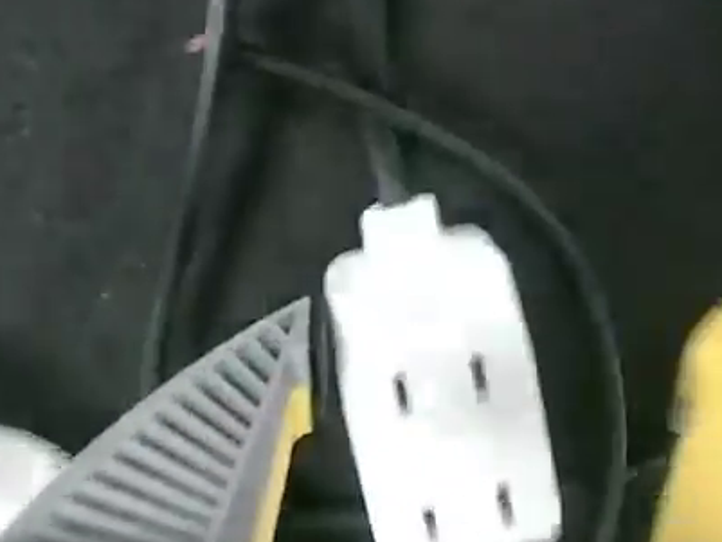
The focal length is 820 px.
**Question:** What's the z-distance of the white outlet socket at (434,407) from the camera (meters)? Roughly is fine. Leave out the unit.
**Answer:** 0.12

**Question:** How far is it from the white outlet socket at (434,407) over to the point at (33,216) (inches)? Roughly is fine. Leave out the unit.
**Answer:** 3

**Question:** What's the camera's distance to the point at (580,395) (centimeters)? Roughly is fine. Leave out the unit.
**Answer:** 15

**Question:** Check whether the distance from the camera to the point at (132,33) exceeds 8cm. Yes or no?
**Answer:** Yes.

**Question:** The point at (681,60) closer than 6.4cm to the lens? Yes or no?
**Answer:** No.

